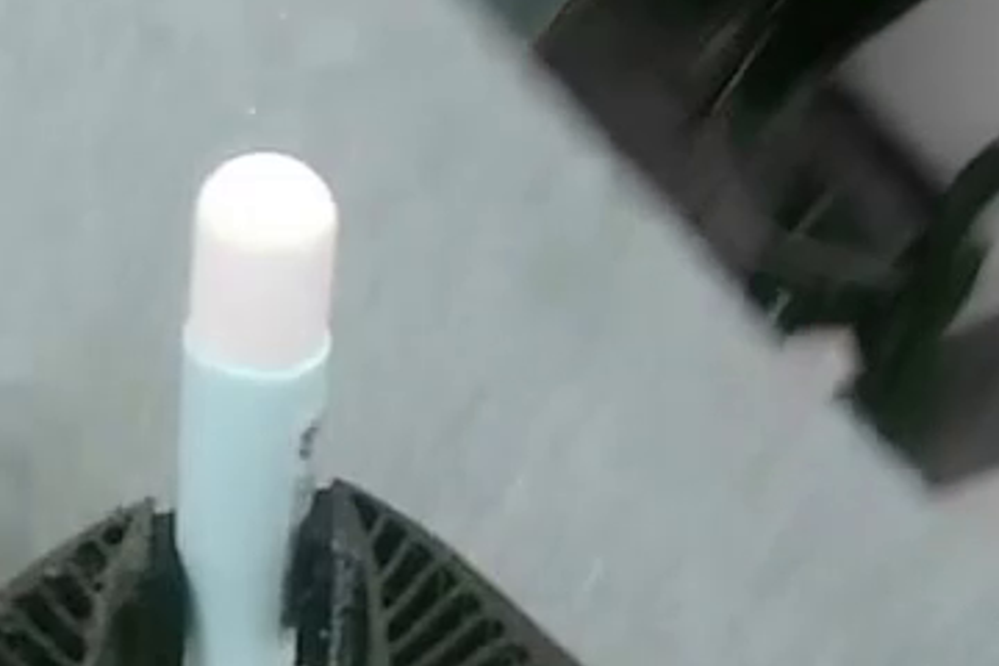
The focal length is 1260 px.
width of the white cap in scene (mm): 13
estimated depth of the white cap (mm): 113
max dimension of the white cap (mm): 20
